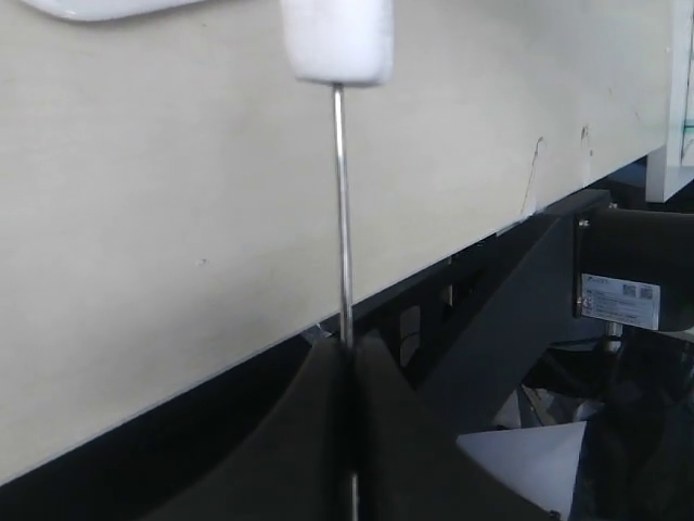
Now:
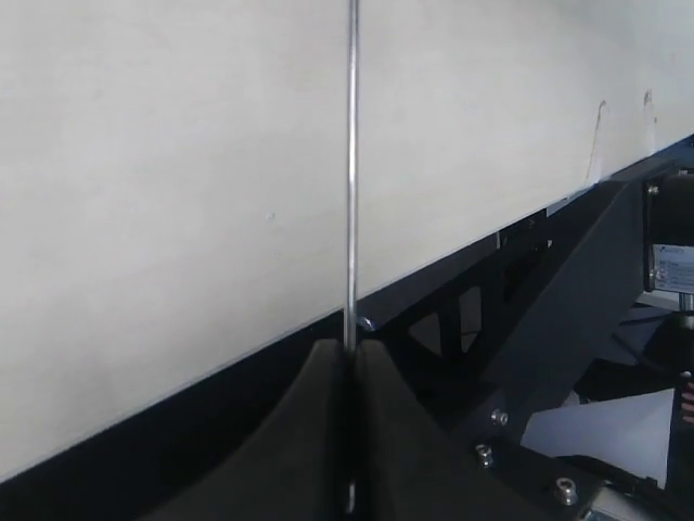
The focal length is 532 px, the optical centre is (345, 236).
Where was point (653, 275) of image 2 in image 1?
[580, 302]
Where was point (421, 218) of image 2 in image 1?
[356, 256]
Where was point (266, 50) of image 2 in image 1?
[204, 102]
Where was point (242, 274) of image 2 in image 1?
[171, 320]
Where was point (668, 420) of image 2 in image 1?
[577, 453]
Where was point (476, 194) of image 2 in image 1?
[413, 231]
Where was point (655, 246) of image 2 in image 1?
[583, 276]
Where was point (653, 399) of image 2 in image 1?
[565, 431]
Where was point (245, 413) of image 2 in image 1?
[170, 452]
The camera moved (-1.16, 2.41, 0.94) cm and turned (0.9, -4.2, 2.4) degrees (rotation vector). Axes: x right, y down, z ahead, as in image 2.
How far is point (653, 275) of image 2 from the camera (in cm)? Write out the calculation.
Same point in image 1: (580, 302)
Lens distortion: small
Without the rotation = (580, 302) rotated by (-0.9, 4.2, -2.4) degrees = (632, 302)
Shift in y = 302 - 275 = 27 px
Pixels from centre = 302 - 236 = 66 px
Depth = (focal length × move down - pixels from centre × move ahead) / shift = (532 × 2.41 - 66 × 0.94) / 27 = (1282.12 - 62.04) / 27 = 1220.08 / 27 = 45.2 cm
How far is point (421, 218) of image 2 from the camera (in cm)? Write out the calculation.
Same point in image 1: (356, 256)
Lens distortion: small
Without the rotation = (356, 256) rotated by (-0.9, 4.2, -2.4) degrees = (396, 263)
Shift in y = 263 - 218 = 45 px
Pixels from centre = 263 - 236 = 27 px
Depth = (focal length × move down - pixels from centre × move ahead) / shift = (532 × 2.41 - 27 × 0.94) / 45 = (1282.12 - 25.38) / 45 = 1256.74 / 45 = 27.9 cm
